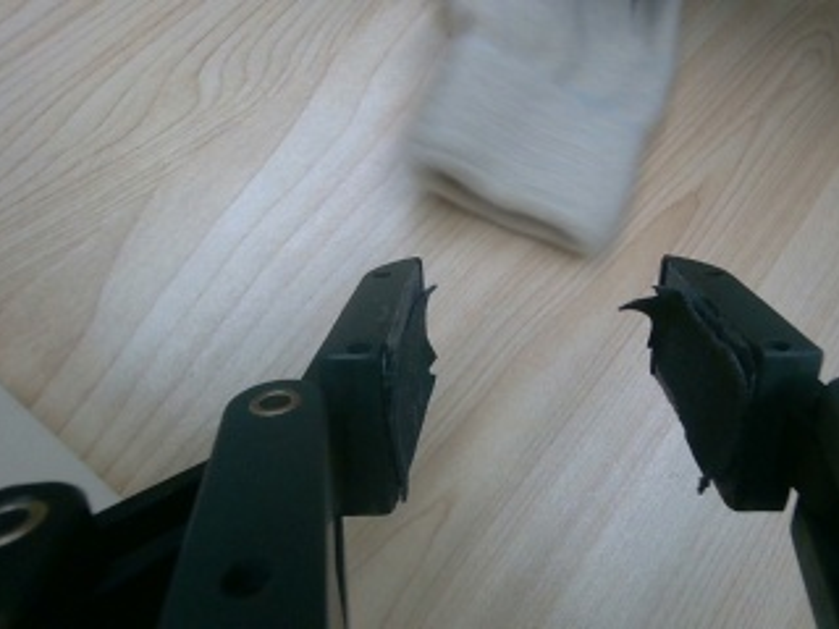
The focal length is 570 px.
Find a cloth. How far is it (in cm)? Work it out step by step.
Position in the image: (546, 127)
Edge pixels: (442, 66), (649, 134)
Span in pixels = sqrt((649 - 442)^2 + (134 - 66)^2) = 218 px
Physical span: about 8.3 cm
Distance = focal length * physical span / span in pixels = 570 * 8.3 / 218 = 21.7 cm
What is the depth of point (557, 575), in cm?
16.4
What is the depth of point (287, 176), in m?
0.191
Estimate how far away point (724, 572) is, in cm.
17.2
